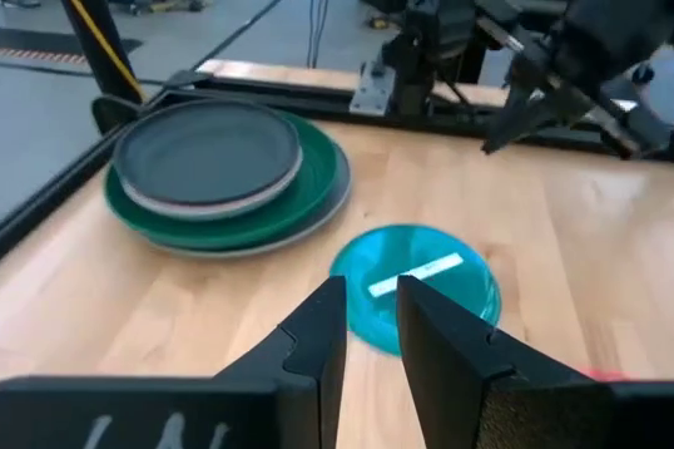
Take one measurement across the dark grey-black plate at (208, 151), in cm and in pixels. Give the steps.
Physical span ≈ 19.7 cm
Edge pixels: (115, 153), (297, 153)
Apparent span = 297 - 115 = 182 px
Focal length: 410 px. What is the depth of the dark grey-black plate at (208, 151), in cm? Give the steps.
Distance = focal length × physical span / apparent span = 410 × 19.7 / 182 = 44.4 cm
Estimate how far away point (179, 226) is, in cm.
39.1
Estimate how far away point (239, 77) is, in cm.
72.9
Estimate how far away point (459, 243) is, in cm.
40.8
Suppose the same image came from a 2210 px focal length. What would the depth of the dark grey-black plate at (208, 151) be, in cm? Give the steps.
Distance = focal length × physical span / apparent span = 2210 × 19.7 / 182 = 239.2 cm
